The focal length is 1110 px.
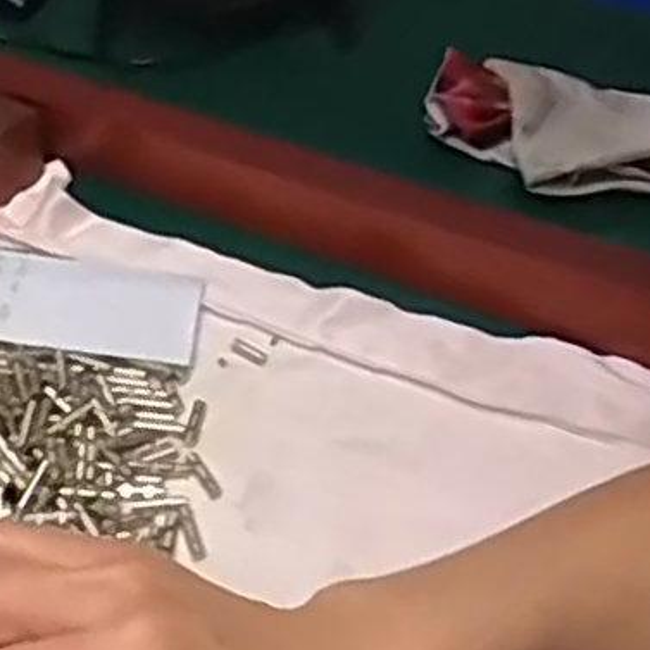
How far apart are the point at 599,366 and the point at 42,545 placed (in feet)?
0.82

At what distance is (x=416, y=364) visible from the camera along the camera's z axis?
17.87 inches

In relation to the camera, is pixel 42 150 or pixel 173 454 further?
pixel 42 150

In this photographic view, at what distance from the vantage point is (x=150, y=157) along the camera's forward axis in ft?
1.64

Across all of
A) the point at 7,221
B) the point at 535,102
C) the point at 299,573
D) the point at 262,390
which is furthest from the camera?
the point at 535,102

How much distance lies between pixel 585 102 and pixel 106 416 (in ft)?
0.97

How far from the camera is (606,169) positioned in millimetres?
519

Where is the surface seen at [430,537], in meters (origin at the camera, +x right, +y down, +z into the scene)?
(0.036, 0.074, 0.401)

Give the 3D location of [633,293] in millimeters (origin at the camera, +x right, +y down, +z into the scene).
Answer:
(121, -13, 451)

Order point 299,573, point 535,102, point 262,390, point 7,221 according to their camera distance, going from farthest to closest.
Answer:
point 535,102
point 7,221
point 262,390
point 299,573

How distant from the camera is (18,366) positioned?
42.8 centimetres

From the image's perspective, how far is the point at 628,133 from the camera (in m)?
0.54

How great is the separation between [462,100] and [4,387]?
0.859 ft

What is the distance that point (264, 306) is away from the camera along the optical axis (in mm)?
472

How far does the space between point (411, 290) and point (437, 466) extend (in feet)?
0.32

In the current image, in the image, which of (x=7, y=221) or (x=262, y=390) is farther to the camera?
(x=7, y=221)

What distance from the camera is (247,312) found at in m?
0.47

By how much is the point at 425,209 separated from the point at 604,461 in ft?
0.41

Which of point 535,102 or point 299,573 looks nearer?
point 299,573

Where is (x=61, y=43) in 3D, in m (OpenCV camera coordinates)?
(-0.144, -0.153, 0.590)

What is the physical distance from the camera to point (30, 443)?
40.3 cm

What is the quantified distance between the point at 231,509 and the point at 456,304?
0.456 feet

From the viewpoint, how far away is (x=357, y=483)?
1.370ft
